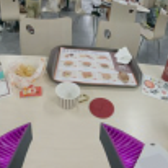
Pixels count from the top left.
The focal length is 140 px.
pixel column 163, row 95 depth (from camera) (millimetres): 583
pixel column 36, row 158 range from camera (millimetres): 337
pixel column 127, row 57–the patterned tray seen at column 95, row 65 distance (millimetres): 189
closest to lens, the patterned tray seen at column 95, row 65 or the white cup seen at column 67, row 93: white cup
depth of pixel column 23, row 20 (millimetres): 789
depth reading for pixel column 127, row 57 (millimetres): 709
